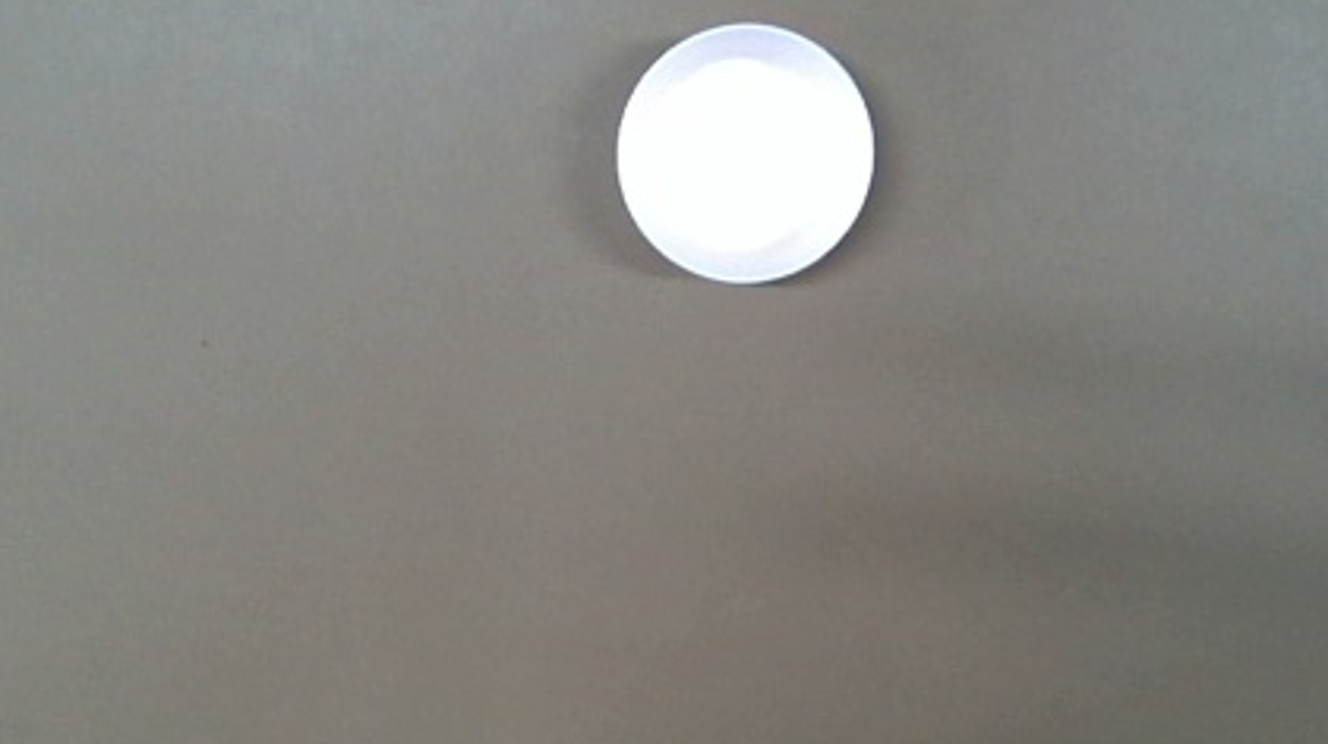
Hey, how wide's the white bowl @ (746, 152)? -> 0.123 metres
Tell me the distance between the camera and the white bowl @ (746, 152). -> 0.611 metres
